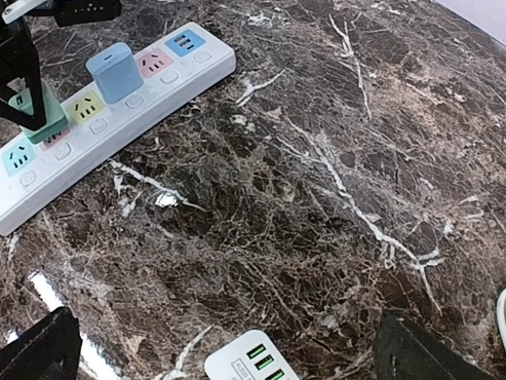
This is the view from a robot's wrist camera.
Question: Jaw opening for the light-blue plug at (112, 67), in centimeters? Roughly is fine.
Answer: 4

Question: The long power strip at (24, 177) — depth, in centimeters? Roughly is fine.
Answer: 29

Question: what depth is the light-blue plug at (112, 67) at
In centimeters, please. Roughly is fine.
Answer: 29

